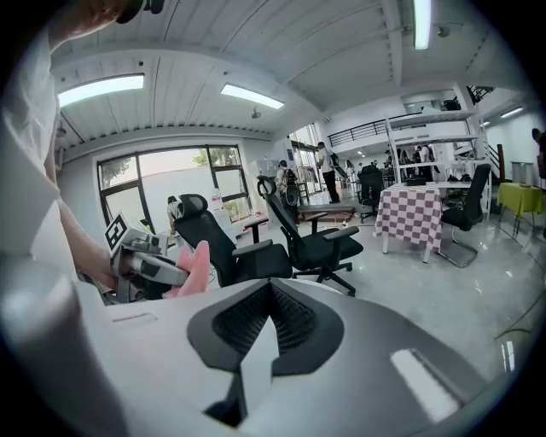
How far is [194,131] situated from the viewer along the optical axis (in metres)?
2.425

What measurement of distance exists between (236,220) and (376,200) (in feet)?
11.329

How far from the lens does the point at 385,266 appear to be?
1.065m

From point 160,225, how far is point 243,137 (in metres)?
3.220

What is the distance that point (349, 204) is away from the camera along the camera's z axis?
2.983 metres

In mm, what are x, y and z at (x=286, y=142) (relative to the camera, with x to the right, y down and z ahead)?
(558, -2897, 4633)

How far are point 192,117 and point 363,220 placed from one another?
4240 mm

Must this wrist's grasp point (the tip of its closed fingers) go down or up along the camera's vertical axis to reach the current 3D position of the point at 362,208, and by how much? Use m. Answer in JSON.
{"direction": "up", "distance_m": 0.216}

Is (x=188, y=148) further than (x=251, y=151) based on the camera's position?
No

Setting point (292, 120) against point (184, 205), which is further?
point (292, 120)

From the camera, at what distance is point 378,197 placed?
86.93 inches

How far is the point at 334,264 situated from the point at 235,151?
3882mm

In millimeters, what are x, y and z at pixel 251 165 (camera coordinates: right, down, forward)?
(-570, -1391, 3367)

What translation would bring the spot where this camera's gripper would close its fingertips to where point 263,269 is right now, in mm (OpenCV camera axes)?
(-58, 344, 804)

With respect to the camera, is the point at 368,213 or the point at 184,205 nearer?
the point at 184,205

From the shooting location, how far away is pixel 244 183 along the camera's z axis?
3733mm

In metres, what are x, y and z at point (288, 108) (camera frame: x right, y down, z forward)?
(0.419, -2.675, 2.655)

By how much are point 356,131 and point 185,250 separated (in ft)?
19.069

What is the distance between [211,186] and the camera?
312.8 centimetres

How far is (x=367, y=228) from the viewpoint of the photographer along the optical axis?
200.9cm

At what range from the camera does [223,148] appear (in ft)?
10.903

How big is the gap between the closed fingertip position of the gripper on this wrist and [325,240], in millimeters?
780

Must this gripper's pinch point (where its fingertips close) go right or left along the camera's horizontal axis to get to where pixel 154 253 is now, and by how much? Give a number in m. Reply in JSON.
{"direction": "left", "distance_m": 0.225}

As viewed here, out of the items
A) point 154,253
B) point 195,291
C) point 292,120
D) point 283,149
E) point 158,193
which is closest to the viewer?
point 195,291

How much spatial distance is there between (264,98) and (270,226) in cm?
286.6

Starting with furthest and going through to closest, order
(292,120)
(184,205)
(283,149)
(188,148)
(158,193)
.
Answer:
(283,149)
(292,120)
(188,148)
(158,193)
(184,205)

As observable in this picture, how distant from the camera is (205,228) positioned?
0.991m
